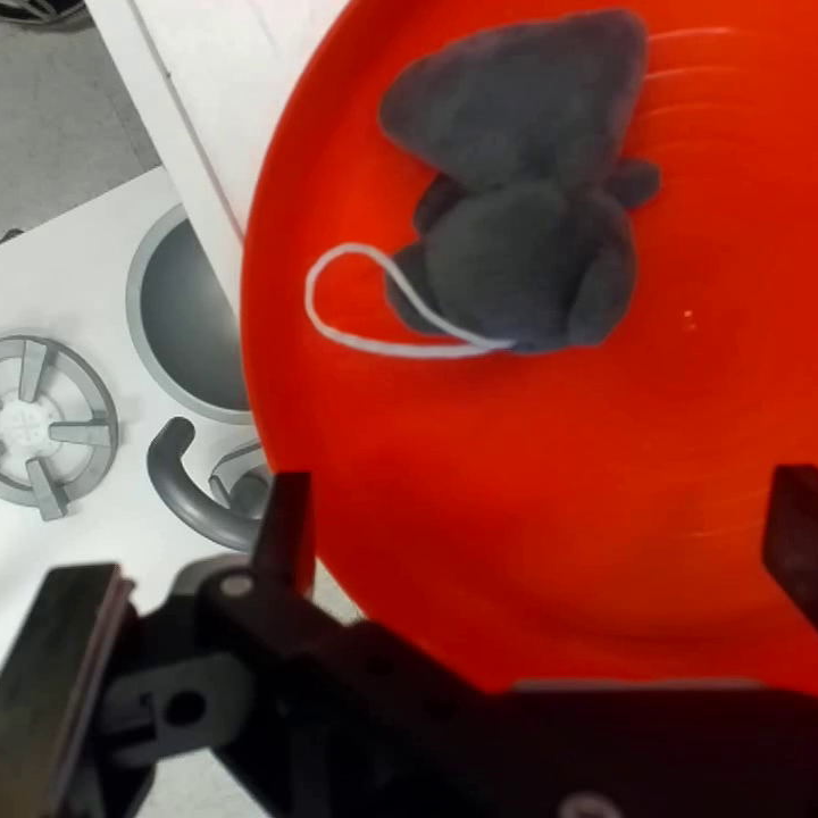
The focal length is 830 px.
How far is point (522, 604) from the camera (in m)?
0.194
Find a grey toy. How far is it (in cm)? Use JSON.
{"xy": [508, 109], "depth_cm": 14.0}
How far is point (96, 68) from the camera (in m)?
0.958
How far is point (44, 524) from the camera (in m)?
0.641
